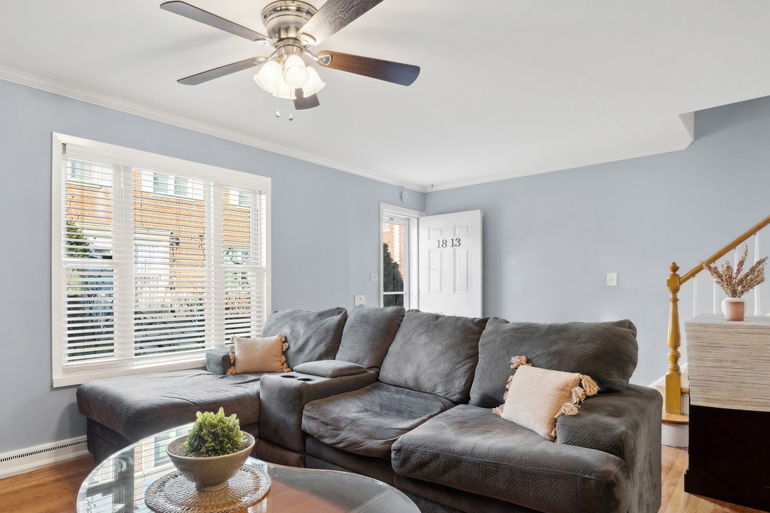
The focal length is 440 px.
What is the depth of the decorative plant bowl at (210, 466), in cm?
136.3
